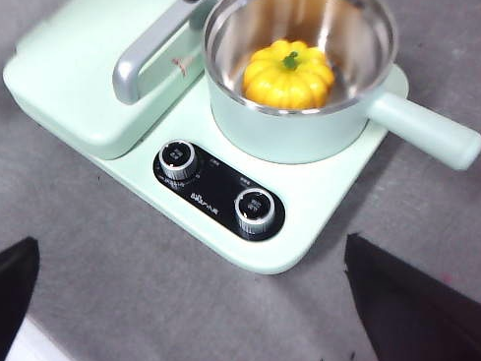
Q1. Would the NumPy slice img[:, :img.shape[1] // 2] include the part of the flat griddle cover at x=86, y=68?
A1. Yes.

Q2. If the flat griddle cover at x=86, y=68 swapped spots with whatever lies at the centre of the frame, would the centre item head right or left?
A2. Left.

